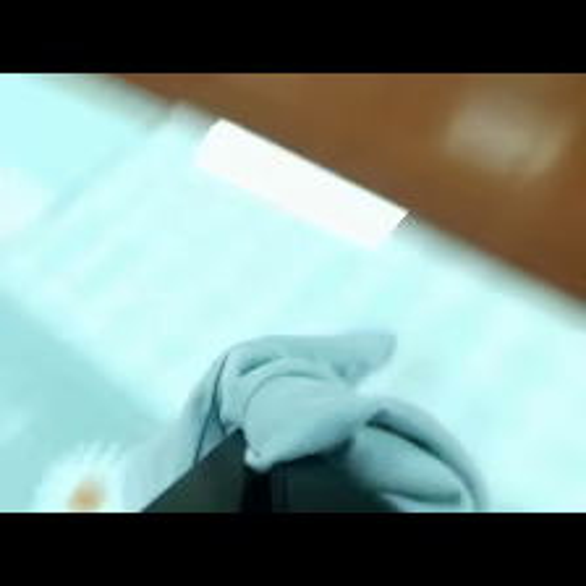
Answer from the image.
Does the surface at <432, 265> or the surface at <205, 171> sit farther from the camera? The surface at <205, 171>.
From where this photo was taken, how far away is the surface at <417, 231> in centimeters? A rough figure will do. About 69 cm.
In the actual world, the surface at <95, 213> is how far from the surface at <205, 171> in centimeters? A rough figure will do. About 15 cm.
